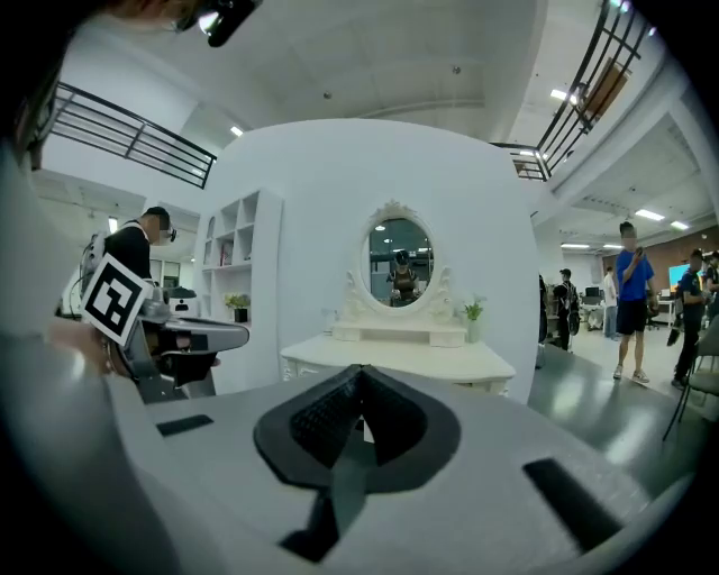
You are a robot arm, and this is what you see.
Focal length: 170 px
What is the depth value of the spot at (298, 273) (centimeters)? 125.8
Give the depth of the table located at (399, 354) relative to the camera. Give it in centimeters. 71.4
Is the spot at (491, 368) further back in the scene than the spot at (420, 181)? no
